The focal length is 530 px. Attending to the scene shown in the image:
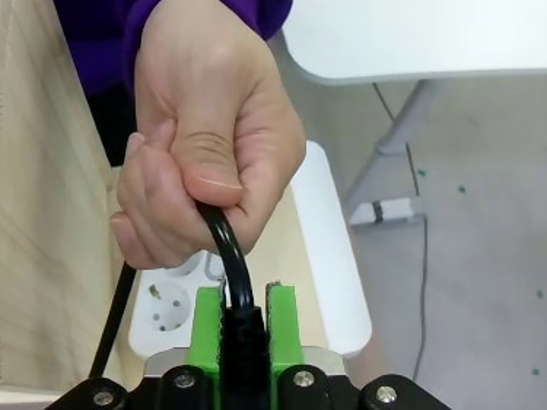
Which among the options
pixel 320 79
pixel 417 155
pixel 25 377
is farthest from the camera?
pixel 417 155

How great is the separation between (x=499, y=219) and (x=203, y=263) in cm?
135.2

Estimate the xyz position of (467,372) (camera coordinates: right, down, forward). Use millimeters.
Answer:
(537, 462, 1346)

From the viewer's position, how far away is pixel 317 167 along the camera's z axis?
484mm

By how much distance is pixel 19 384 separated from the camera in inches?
6.31

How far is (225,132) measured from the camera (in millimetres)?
210

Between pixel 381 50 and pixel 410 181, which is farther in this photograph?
pixel 410 181

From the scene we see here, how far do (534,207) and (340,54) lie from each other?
1228 mm

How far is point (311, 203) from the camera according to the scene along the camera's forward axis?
0.47 meters

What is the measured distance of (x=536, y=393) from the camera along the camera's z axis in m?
1.34

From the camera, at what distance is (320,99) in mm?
1616

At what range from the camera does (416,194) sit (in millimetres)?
1528

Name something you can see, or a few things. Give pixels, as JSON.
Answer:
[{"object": "cable", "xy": [231, 280]}]

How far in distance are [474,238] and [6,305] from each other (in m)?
1.50

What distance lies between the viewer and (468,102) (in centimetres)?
168.0

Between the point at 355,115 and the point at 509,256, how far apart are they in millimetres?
641

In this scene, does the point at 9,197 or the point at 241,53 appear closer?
the point at 9,197

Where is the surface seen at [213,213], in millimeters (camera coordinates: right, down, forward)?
(-22, 3, 194)
